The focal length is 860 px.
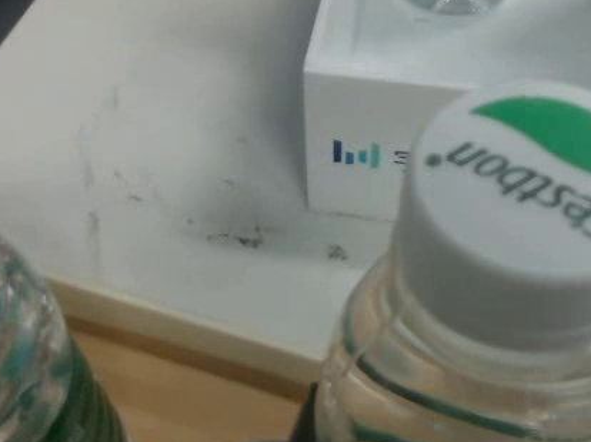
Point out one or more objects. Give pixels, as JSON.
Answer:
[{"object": "bottle", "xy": [498, 397]}]

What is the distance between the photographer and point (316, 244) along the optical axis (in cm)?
34.9

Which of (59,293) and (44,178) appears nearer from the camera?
(59,293)

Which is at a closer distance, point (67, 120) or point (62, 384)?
point (62, 384)

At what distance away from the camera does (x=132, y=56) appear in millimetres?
416

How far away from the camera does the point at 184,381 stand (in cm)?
31.5

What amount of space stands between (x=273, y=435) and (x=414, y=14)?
219 millimetres

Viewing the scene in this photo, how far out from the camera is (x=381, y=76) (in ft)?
0.963

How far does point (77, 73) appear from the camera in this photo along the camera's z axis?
0.411m

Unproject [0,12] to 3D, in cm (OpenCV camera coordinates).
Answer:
(-21.6, -15.3, 64.8)

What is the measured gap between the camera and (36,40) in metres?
0.425

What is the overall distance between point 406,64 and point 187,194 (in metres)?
0.119

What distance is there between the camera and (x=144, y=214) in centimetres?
36.2

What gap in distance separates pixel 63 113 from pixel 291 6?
0.123 meters

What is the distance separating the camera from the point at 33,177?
37.6 cm

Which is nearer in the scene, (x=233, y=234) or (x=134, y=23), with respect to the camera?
(x=233, y=234)

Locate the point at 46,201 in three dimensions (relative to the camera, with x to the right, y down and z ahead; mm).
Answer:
(-106, -8, 369)

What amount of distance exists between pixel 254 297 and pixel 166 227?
5.1cm
